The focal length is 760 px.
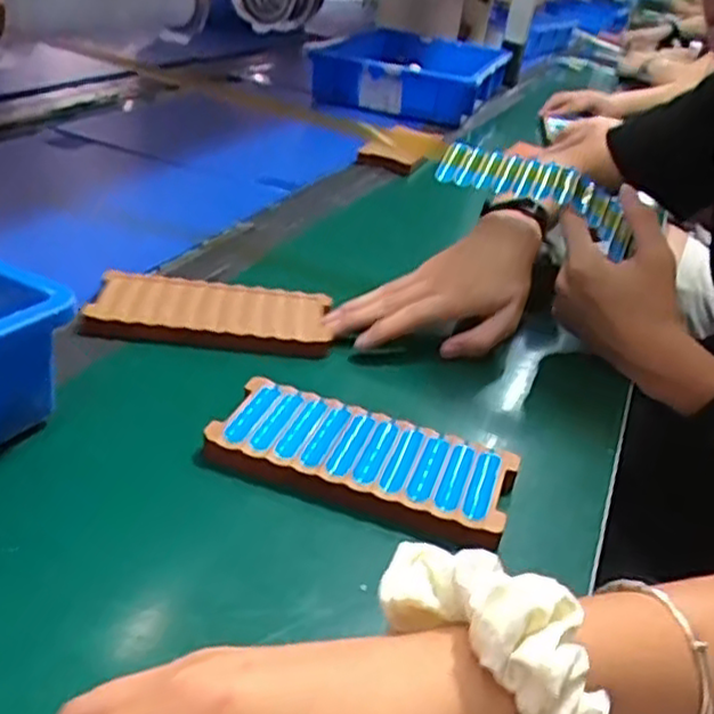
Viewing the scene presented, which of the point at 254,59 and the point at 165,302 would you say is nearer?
the point at 165,302

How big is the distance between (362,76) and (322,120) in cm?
14.5

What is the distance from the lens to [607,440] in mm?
511

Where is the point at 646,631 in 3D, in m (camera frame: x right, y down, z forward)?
(0.101, 0.096, 0.263)

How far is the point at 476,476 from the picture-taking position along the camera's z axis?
0.457 meters

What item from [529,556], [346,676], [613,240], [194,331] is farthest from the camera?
[613,240]

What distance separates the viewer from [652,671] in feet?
0.846

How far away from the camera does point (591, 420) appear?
21.38 inches

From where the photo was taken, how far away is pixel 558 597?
0.225 m

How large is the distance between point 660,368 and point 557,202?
0.148 meters

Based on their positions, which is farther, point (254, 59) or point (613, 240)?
point (254, 59)

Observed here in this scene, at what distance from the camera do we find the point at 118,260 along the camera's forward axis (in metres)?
1.154

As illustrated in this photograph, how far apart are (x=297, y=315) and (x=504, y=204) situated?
0.653ft

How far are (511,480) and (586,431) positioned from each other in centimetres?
10.9

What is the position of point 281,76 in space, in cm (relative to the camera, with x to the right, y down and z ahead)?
(-12.4, -45.7, 123.4)

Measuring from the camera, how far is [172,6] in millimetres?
935

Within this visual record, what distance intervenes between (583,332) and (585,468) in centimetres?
14.5

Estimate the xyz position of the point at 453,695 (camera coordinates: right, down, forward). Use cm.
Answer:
(2.7, 9.6, 21.5)

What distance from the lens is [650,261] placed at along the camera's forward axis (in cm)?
54.0

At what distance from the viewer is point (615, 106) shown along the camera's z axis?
3.982 ft

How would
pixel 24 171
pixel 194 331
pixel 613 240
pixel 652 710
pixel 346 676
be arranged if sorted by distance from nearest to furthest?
1. pixel 346 676
2. pixel 652 710
3. pixel 194 331
4. pixel 613 240
5. pixel 24 171
